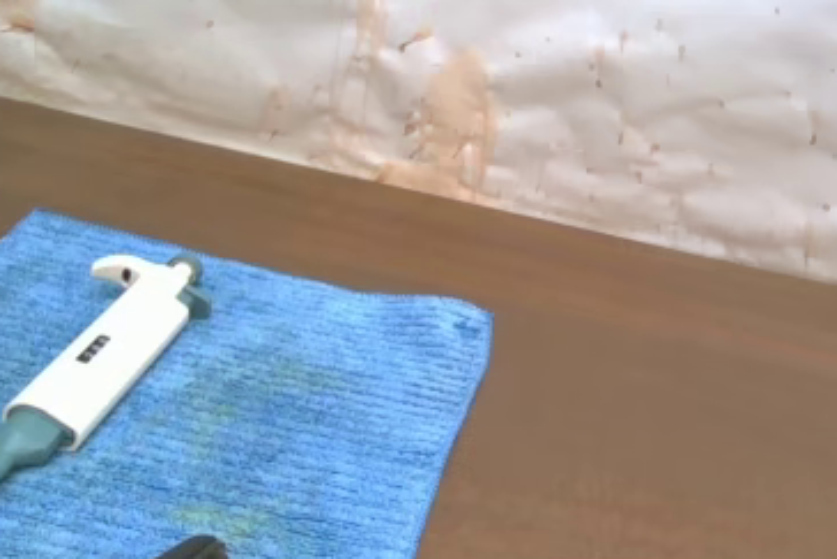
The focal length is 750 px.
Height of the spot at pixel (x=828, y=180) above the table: 8 cm
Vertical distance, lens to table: 25 cm
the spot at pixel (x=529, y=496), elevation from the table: 0 cm
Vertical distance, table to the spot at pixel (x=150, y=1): 10 cm
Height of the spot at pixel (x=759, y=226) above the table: 3 cm
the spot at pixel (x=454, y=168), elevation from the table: 2 cm
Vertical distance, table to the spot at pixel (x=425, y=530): 0 cm
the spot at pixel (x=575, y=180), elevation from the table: 4 cm
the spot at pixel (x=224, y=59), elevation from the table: 7 cm
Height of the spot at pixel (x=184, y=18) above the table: 9 cm
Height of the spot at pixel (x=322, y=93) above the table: 6 cm
